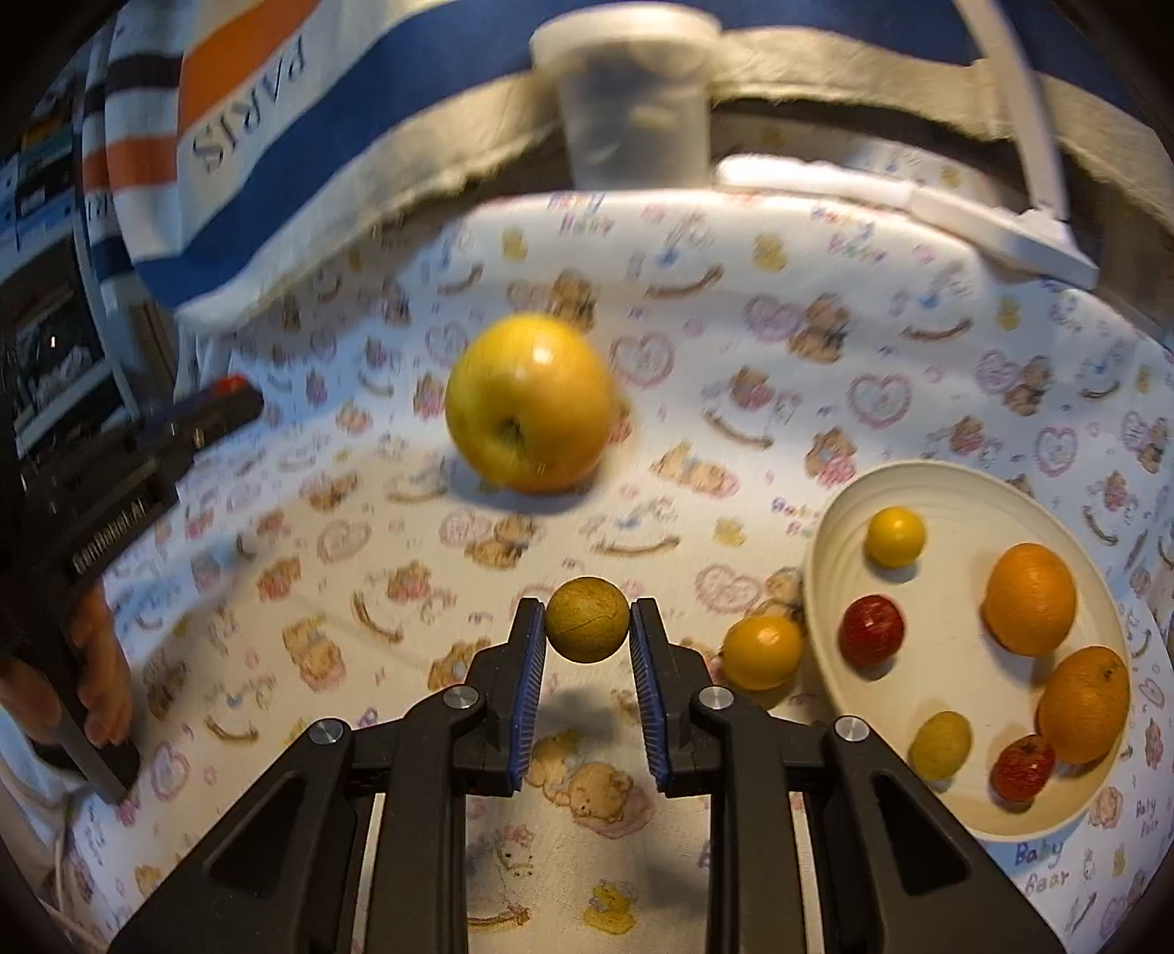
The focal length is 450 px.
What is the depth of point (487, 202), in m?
0.214
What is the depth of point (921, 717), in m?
0.117
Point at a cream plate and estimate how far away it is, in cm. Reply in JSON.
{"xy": [830, 543], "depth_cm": 17.3}
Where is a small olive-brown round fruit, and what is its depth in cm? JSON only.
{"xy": [588, 618], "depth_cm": 10.7}
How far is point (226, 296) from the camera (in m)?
0.239
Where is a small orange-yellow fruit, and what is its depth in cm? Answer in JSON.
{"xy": [764, 652], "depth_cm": 13.4}
